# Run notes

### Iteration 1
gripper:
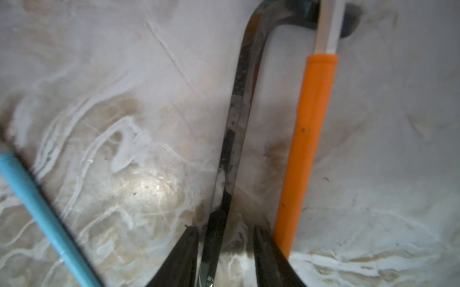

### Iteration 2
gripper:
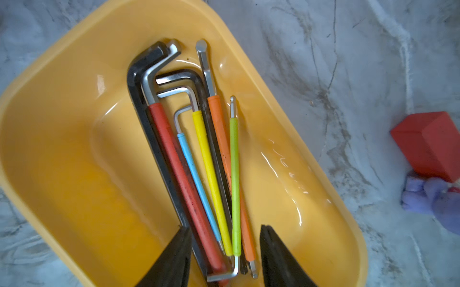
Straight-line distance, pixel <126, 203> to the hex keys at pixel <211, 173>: 86 millimetres.
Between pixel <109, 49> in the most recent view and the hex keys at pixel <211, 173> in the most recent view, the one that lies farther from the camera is the hex keys at pixel <211, 173> in the most recent view.
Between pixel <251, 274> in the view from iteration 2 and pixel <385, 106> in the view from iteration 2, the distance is 215 millimetres.
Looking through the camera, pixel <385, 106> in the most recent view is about 169 millimetres away.
